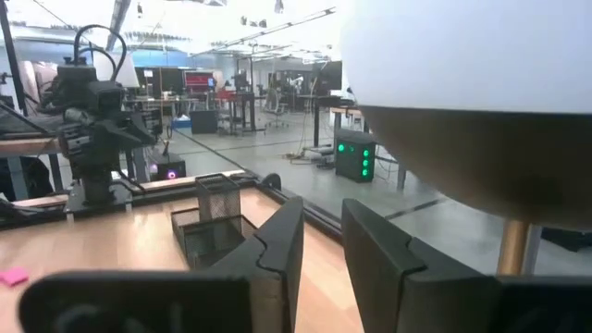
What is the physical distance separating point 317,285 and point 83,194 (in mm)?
589

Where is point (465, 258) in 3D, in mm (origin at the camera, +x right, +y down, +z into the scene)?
(1141, 618, 1991)

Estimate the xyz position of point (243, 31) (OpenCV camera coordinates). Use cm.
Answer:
(-90.2, -236.1, 526.8)

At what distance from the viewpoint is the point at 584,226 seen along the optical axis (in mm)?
102

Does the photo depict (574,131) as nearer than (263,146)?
Yes

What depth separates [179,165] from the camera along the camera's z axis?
2.716 metres

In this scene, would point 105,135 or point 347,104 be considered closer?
point 105,135

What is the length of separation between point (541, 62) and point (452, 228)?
269.5 cm

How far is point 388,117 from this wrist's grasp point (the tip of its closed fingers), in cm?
4.5

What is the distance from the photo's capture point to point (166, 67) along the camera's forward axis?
4.720 metres

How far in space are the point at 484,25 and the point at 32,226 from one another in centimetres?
78.2

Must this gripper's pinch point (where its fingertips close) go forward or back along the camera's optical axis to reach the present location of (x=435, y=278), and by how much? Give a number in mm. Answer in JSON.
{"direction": "back", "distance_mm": 56}

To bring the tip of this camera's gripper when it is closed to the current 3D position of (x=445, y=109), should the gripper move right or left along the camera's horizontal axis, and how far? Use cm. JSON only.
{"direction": "right", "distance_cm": 3.6}

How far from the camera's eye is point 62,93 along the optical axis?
53.8cm

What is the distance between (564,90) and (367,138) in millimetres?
3503

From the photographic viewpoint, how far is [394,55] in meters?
0.108

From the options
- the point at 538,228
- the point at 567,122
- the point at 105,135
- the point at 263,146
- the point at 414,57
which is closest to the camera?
the point at 567,122

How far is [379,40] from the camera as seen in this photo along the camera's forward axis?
0.113m

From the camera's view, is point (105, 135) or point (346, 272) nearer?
point (346, 272)

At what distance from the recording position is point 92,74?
1.801 ft

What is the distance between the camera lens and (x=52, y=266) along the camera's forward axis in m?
0.452

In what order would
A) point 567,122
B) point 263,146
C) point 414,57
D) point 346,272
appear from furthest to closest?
point 263,146
point 346,272
point 414,57
point 567,122

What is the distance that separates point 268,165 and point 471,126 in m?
4.101

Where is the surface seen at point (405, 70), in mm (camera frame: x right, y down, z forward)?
(38, -33, 104)

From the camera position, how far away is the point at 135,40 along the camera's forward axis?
4591 millimetres

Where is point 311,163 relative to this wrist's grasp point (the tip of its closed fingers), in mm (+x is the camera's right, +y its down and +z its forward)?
(222, -58, 4208)

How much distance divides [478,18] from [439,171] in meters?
0.052
